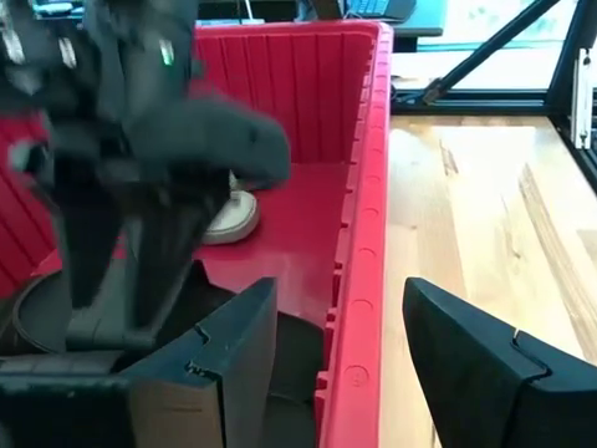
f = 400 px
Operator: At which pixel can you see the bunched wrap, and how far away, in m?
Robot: I don't see the bunched wrap anywhere in the frame.
Operator: At which pixel can you see the bin, and how far away, in m?
Robot: column 372, row 148, 0.279 m
Operator: For the log: distance between pixel column 530, row 105 and pixel column 522, row 45? Use m.
Robot: 0.107 m
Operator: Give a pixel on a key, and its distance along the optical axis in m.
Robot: I don't see a key.
